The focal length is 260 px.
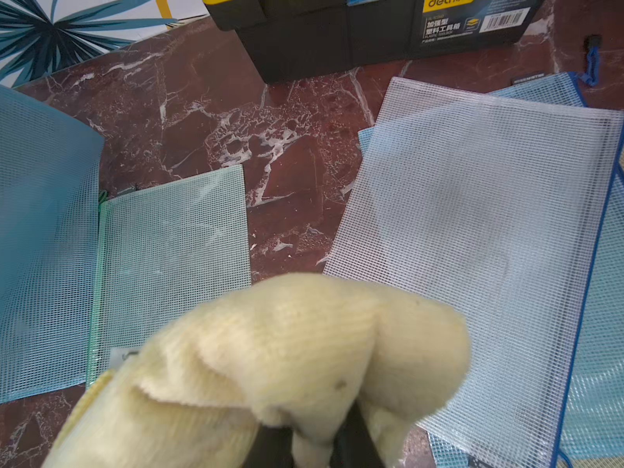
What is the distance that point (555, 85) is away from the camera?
298 millimetres

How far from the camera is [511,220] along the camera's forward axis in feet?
0.917

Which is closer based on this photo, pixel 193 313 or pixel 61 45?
pixel 193 313

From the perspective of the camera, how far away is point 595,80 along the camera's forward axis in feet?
0.953

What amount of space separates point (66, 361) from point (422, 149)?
55.3 cm

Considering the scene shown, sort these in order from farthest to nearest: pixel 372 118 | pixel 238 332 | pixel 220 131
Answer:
pixel 220 131
pixel 372 118
pixel 238 332

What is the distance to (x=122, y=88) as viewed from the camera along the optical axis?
0.472 m

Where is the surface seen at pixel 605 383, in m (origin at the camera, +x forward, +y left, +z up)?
(0.233, -0.258, -0.123)

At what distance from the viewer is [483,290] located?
0.891 ft

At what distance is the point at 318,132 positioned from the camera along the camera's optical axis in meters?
0.358

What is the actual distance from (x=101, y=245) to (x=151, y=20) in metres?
0.401

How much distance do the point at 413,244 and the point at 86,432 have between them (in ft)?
0.947

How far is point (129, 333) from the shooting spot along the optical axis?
35.7cm

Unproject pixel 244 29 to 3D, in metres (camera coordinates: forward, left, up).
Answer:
(0.298, 0.078, 0.219)

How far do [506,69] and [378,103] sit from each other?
0.152 meters

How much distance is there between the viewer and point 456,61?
0.334m

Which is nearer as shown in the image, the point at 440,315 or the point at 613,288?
the point at 440,315

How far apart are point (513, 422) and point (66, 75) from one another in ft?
2.839

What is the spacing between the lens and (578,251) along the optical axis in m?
0.259

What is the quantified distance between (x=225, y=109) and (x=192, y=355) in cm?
40.8

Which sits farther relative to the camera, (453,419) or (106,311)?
(106,311)

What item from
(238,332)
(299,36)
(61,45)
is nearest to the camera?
(238,332)

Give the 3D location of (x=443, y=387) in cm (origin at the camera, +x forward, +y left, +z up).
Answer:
(8.5, -4.2, -4.6)
